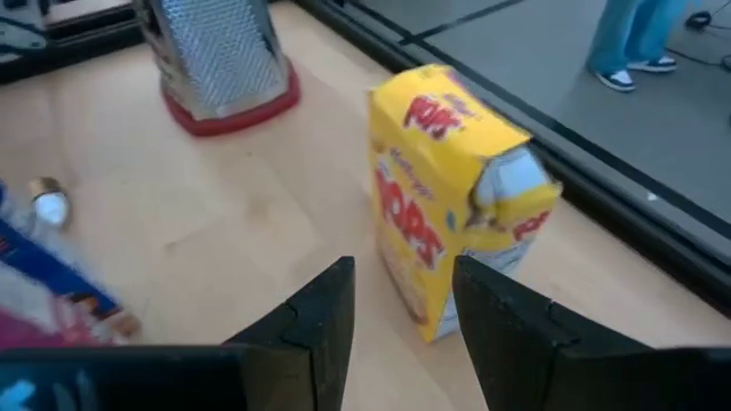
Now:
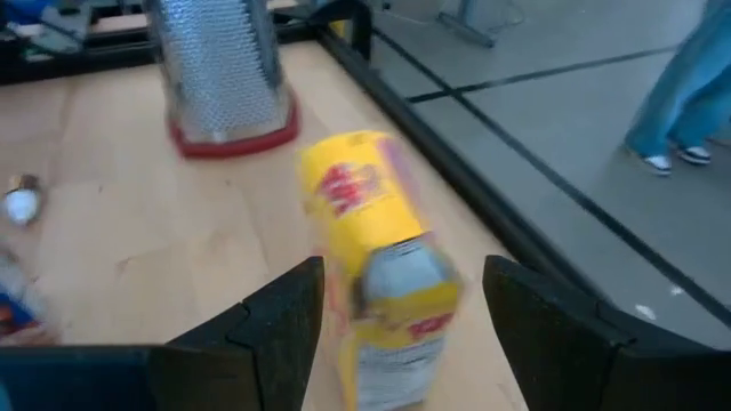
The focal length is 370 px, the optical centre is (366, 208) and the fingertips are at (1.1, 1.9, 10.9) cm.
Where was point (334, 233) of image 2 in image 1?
[439, 155]
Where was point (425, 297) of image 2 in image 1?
[532, 196]
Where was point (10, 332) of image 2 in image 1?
[102, 319]
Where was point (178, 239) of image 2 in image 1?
[218, 215]
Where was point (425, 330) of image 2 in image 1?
[527, 229]
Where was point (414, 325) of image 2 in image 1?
[520, 225]
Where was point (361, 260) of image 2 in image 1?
[476, 170]
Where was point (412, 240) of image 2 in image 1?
[517, 147]
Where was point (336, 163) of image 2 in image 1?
[417, 95]
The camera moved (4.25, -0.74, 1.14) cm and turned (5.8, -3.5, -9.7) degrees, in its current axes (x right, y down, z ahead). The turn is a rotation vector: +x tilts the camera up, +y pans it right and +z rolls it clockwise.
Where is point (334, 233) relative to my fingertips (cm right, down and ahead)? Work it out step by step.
Same point in image 1: (439, 155)
Lens distortion: small
With the camera's turn undone = (439, 155) rotated by (-5.8, 3.5, 9.7) degrees = (467, 207)
Shift in x = 467 - 334 = 133 px
Pixels from centre = 467 - 366 = 101 px
Depth = (focal length * move right - pixels from centre * move ahead) / shift = (370 * 4.25 - 101 * 1.14) / 133 = (1572.5 - 115.14) / 133 = 1457.36 / 133 = 11.0 cm
Right of the camera = (x - centre x) * depth / focal length = (334 - 366) * 11.0 / 370 = -1.0 cm
Down from the camera = (y - centre y) * depth / focal length = (233 - 208) * 11.0 / 370 = 0.7 cm
Offset = (right, down, depth) - fingertips = (-1.0, 0.7, 11.0) - (1.1, 1.9, 10.9) = (-2.1, -1.2, 0.1) cm
Between the fingers? maybe
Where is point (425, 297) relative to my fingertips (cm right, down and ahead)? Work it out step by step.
Same point in image 1: (532, 196)
Lens distortion: small
With the camera's turn undone = (532, 196) rotated by (-5.8, 3.5, 9.7) degrees = (557, 265)
Shift in x = 557 - 425 = 132 px
Pixels from centre = 557 - 366 = 191 px
Depth = (focal length * move right - pixels from centre * move ahead) / shift = (370 * 4.25 - 191 * 1.14) / 132 = (1572.5 - 217.74) / 132 = 1354.76 / 132 = 10.3 cm
Right of the camera = (x - centre x) * depth / focal length = (425 - 366) * 10.3 / 370 = 1.6 cm
Down from the camera = (y - centre y) * depth / focal length = (297 - 208) * 10.3 / 370 = 2.5 cm
Offset = (right, down, depth) - fingertips = (1.6, 2.5, 10.3) - (1.1, 1.9, 10.9) = (0.5, 0.6, -0.6) cm
Between the fingers? yes
